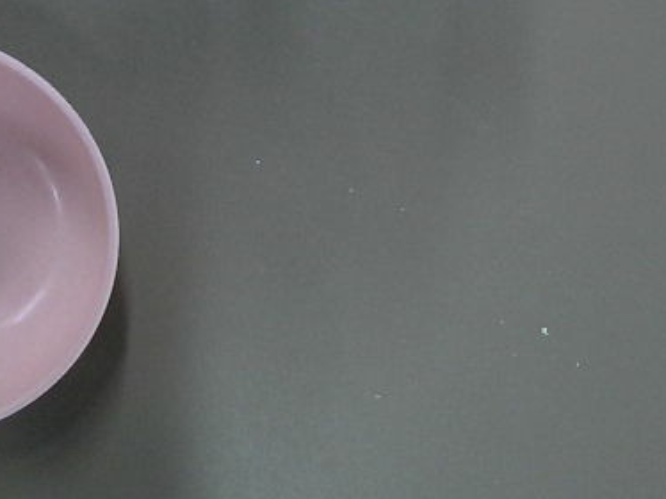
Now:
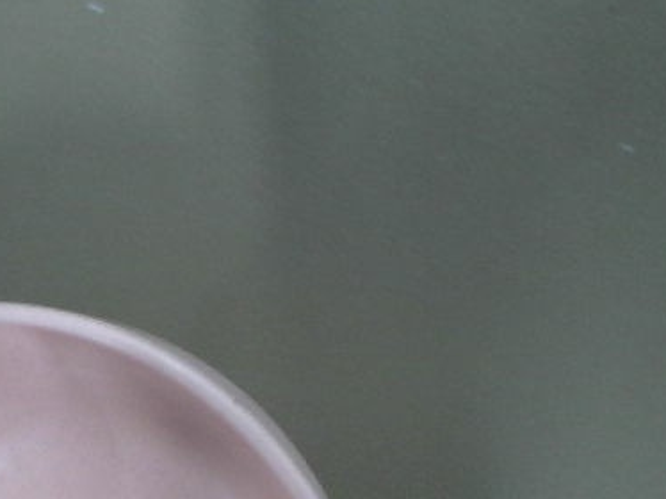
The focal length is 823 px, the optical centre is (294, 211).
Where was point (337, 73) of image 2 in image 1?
out of view
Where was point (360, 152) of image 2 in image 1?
out of view
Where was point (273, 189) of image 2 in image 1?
out of view
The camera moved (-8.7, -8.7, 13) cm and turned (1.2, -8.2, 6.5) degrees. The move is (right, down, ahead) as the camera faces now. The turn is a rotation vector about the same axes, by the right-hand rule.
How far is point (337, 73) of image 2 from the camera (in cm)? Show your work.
In image 1: out of view, so can't triangulate
Depth ≈ 20.8 cm
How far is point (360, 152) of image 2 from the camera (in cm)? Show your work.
In image 1: out of view, so can't triangulate
Depth ≈ 20.8 cm
